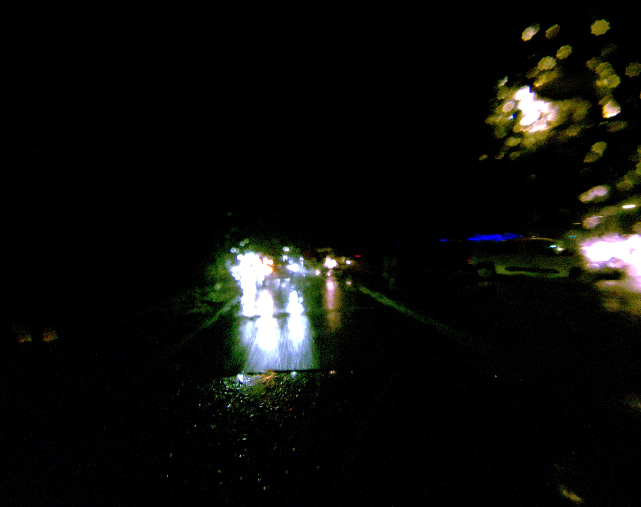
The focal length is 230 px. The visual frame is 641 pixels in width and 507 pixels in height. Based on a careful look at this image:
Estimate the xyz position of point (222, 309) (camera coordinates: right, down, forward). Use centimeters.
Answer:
(-302, 162, 688)

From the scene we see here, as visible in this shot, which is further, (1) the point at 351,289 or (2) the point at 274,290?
(2) the point at 274,290

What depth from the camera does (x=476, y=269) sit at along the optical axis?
34.9ft

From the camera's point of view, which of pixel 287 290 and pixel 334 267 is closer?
pixel 287 290

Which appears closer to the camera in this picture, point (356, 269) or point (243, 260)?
point (356, 269)

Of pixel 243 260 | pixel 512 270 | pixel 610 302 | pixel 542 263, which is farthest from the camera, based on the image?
pixel 243 260

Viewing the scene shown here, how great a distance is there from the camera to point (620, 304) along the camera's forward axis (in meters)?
6.13

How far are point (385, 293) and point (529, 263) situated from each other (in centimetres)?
628

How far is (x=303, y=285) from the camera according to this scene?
11.7 meters

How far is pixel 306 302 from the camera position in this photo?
25.4ft

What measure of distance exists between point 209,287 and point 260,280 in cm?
334

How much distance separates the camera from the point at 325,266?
14848 millimetres

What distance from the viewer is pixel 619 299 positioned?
6482 mm

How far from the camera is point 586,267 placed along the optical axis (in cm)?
844

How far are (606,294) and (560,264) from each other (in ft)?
4.99

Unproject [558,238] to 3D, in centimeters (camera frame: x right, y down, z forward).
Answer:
(2370, -179, 2250)

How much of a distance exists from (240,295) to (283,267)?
10.3 feet

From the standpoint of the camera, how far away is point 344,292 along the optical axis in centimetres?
933

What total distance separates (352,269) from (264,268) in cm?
916

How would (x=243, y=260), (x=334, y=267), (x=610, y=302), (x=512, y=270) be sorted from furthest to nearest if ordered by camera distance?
(x=243, y=260) → (x=334, y=267) → (x=512, y=270) → (x=610, y=302)

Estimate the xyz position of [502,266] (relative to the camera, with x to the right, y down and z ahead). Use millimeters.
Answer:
(7881, 472, 9805)

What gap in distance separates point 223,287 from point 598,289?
14927 millimetres

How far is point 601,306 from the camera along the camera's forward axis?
19.1 feet
